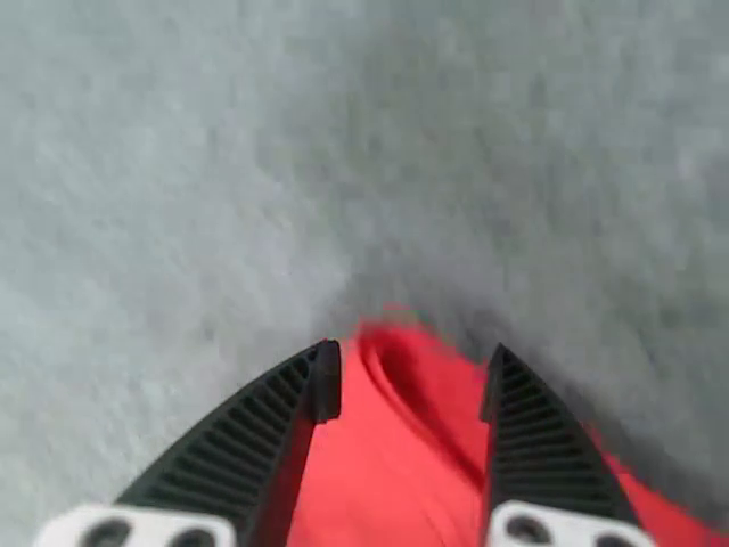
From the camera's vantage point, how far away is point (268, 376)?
0.376 ft

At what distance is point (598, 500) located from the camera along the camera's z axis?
82mm

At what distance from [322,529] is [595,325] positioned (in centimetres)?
12.0

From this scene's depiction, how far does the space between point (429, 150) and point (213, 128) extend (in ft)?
0.277

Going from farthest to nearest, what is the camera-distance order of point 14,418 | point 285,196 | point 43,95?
point 14,418 → point 43,95 → point 285,196

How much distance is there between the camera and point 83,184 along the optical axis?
0.219m

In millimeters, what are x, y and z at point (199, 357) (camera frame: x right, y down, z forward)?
(-71, 34, 207)

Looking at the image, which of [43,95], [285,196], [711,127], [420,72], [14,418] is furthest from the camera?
[14,418]

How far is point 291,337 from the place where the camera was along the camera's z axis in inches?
7.55

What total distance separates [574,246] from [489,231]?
0.026 metres

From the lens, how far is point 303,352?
0.417ft

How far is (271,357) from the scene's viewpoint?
0.642 feet

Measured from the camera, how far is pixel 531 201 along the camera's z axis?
0.515 ft

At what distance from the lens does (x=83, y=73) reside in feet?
0.697

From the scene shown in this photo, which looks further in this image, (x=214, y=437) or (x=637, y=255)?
(x=637, y=255)

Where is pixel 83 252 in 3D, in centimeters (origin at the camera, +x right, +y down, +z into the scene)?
(-12.6, -0.9, 22.2)

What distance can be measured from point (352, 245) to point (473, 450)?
0.079 metres

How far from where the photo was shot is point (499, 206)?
0.527 feet

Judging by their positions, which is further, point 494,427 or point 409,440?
point 409,440

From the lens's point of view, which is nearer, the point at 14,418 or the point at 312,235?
the point at 312,235

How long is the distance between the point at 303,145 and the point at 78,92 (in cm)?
10.8

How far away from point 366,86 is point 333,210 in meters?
0.043

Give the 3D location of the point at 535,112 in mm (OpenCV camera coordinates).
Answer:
(48, -48, 154)
